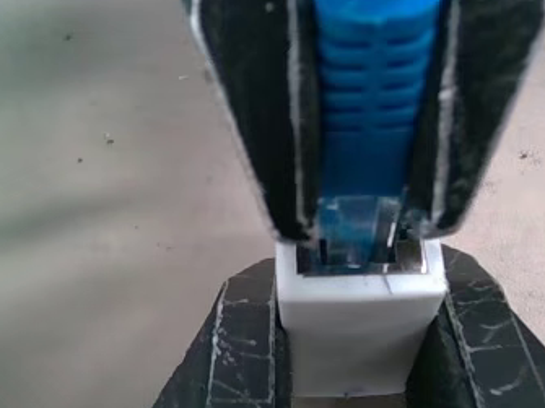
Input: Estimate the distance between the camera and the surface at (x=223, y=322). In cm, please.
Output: 7.3
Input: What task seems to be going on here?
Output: A connector is being plugged into or pulled out of a white socket-like block.
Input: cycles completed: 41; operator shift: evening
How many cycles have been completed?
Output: 41 cycles
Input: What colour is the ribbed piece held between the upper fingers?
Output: Blue
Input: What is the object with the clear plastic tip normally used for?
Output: It looks like a network cable plug, which is used to connect a cable to a device or socket.
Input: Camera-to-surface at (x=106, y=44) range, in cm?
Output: 13.4
